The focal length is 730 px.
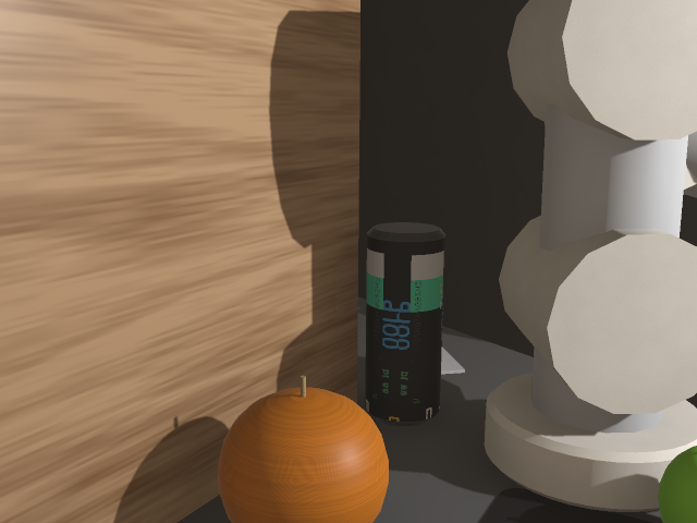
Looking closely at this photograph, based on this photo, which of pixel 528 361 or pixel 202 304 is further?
pixel 528 361

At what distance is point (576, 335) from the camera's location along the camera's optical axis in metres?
0.378

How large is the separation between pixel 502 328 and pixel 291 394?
66.6 centimetres

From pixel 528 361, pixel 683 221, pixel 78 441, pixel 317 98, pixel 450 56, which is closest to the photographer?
pixel 78 441

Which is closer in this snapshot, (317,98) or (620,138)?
(620,138)

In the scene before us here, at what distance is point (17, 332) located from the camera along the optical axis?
28.9 centimetres

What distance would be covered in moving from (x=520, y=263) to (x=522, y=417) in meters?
0.092

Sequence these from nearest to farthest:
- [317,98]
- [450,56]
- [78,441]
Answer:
1. [78,441]
2. [317,98]
3. [450,56]

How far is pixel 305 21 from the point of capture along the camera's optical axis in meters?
0.428

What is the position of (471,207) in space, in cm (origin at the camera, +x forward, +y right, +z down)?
(99.6, 16.8, -7.4)

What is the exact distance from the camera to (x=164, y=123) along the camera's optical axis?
13.51 inches

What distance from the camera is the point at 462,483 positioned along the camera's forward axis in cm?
42.4

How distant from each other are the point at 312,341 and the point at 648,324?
0.205m

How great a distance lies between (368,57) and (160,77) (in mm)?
836

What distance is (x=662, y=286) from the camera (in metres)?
0.374

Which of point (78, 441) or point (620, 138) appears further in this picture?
point (620, 138)

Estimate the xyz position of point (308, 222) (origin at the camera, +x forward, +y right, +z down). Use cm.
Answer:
(45.5, -2.5, -2.4)

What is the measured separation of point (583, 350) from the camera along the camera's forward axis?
0.380 metres

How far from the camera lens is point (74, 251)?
30.8 centimetres

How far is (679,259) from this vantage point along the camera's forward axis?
0.371 metres

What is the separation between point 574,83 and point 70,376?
0.881 ft

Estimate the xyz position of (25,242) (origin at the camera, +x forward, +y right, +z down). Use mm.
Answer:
(288, -128, -8)

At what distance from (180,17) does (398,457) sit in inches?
11.20
